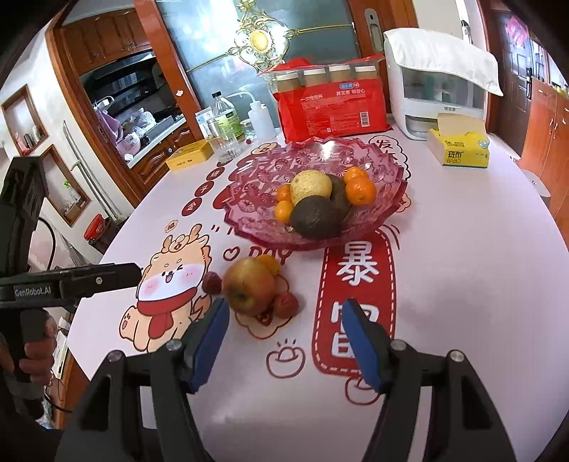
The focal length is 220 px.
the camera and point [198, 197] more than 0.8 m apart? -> No.
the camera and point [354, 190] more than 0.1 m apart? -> Yes.
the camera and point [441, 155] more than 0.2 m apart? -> Yes.
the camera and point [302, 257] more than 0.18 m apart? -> Yes.
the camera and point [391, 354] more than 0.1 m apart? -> No.
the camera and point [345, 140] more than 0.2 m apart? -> Yes.
